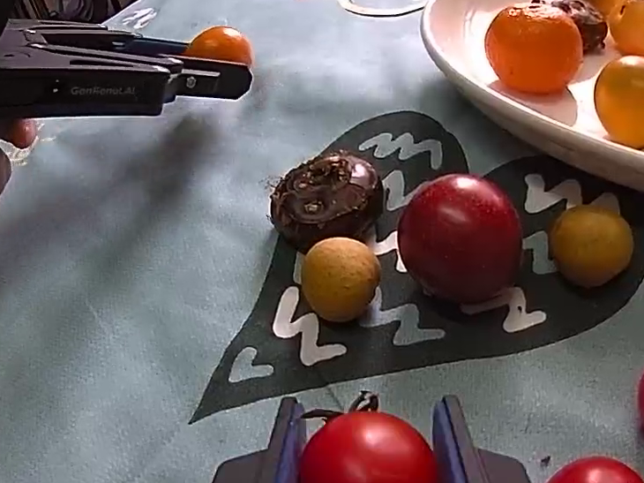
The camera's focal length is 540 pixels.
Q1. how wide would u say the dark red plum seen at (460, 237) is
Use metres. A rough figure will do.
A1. The breadth of the dark red plum seen at (460, 237) is about 0.04 m.

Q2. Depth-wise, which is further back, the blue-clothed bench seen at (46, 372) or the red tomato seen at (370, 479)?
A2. Comparing the blue-clothed bench seen at (46, 372) with the red tomato seen at (370, 479), the object at greater depth is the blue-clothed bench.

